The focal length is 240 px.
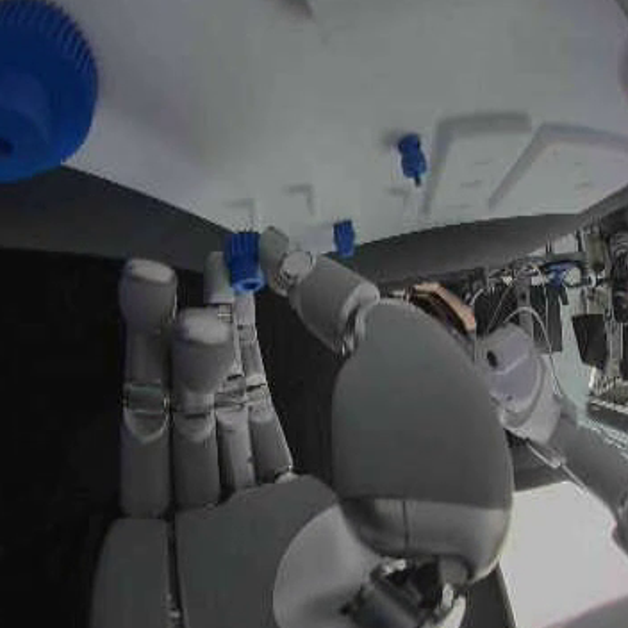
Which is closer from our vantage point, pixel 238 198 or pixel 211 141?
pixel 211 141

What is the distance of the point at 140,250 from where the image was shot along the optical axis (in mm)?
197

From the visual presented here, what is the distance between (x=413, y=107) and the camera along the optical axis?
96 mm

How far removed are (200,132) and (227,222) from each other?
9.0cm

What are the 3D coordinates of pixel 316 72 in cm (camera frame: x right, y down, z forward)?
(0.2, -7.4, 7.6)

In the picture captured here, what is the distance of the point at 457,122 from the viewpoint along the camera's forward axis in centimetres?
10.2

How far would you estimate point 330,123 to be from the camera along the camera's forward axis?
0.10 meters

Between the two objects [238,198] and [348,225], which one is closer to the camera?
[238,198]

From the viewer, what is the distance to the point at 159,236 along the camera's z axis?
18.7cm

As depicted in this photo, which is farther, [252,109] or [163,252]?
[163,252]

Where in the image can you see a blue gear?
[18,86]

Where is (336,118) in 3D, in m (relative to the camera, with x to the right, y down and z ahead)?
(0.011, -0.074, 0.102)

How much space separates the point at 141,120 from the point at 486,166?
0.621ft

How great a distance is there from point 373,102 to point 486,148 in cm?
7.3

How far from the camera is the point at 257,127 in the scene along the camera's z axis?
9.8 centimetres

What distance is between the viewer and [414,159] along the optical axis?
0.382 ft

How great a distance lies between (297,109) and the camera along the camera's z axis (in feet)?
0.31

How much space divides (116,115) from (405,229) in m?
0.26
